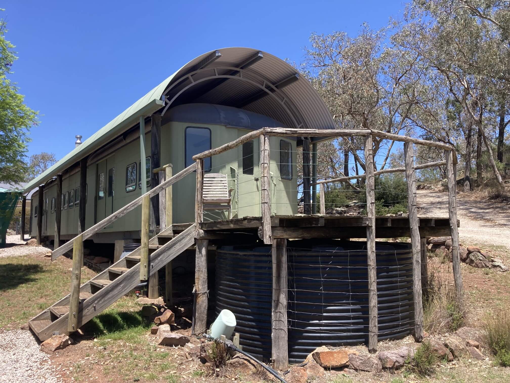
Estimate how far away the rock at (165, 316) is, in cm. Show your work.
Opposite edges: (154, 319), (174, 319)
Actual size ≈ 36.4 cm
Size in the image = 174 - 154 = 20 px
Focal length ≈ 430 px
Distance from the camera = focal length * actual size / size in the image = 430 * 36.4 / 20 = 782.6 cm
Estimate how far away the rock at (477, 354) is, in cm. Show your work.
Opposite edges: (467, 347), (484, 359)
Actual size ≈ 31.3 cm
Size in the image = sqrt((484 - 467)^2 + (359 - 347)^2) = 21 px
Distance from the camera = focal length * actual size / size in the image = 430 * 31.3 / 21 = 640.9 cm
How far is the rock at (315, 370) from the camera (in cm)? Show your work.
Opposite edges: (311, 361), (317, 377)
Actual size ≈ 22.3 cm
Size in the image = sqrt((317 - 311)^2 + (377 - 361)^2) = 17 px
Distance from the camera = focal length * actual size / size in the image = 430 * 22.3 / 17 = 564.1 cm
